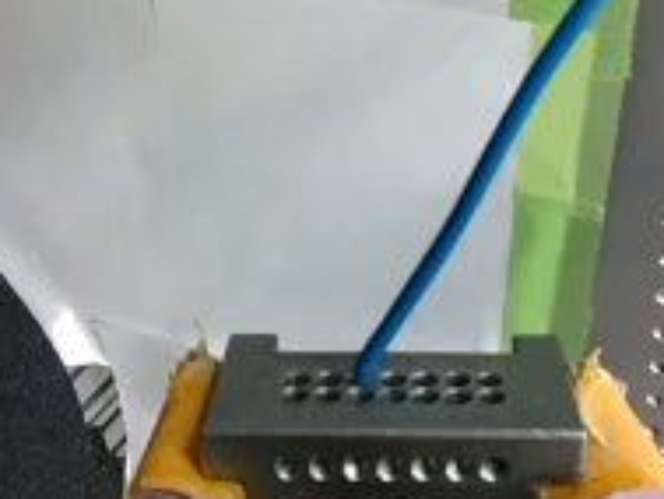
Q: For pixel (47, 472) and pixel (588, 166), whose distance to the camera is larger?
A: Pixel (47, 472)
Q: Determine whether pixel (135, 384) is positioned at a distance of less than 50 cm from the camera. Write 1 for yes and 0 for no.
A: 0
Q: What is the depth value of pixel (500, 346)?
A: 52.7 cm
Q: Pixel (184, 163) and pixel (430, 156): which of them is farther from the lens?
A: Pixel (184, 163)
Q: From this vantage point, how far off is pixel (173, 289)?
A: 62.9 cm
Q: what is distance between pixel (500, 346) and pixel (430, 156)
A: 10.7 cm
